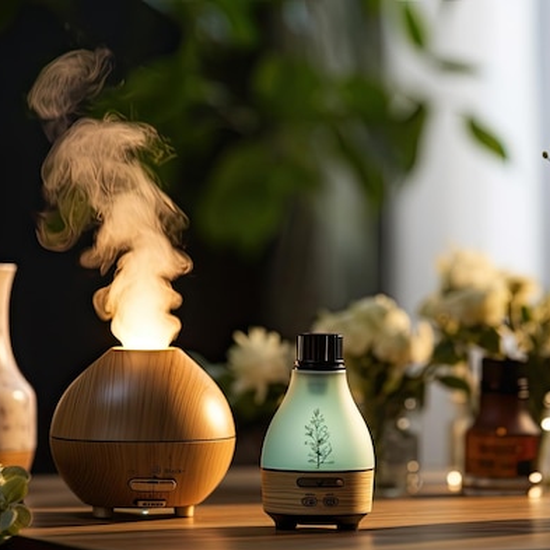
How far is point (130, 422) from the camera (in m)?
1.641
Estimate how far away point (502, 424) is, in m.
1.908
